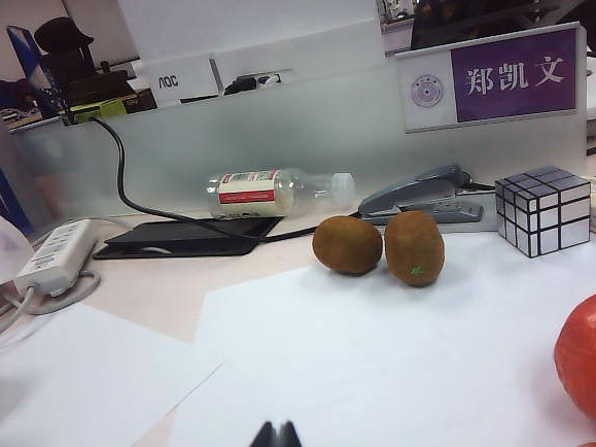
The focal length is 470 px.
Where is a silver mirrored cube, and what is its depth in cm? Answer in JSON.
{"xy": [541, 209], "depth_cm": 39.9}
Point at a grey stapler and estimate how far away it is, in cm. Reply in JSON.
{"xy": [423, 195], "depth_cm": 50.9}
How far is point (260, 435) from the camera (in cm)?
31.2
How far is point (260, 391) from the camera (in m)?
0.349
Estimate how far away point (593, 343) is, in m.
0.231
